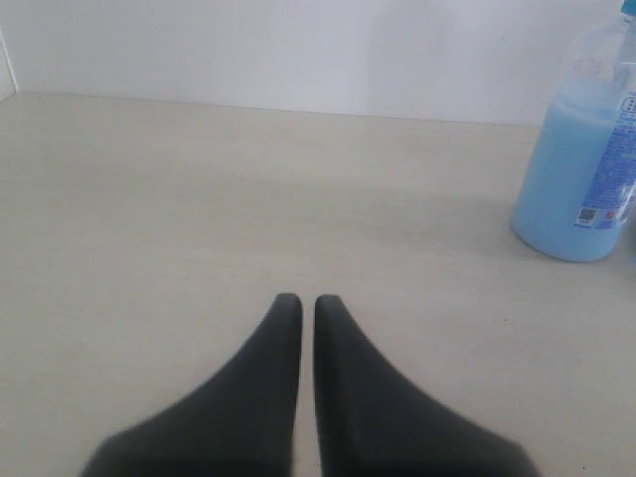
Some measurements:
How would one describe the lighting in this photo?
Soft and fairly even
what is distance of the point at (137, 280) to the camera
0.377 m.
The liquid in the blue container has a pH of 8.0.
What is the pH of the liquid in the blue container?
8.0
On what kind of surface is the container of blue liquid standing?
It is standing on a plain, light beige or greyish surface.
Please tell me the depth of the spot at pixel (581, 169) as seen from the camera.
0.374 m.
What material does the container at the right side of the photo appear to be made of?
Translucent plastic
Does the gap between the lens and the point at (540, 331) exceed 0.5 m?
No.
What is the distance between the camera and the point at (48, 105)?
0.676 m.
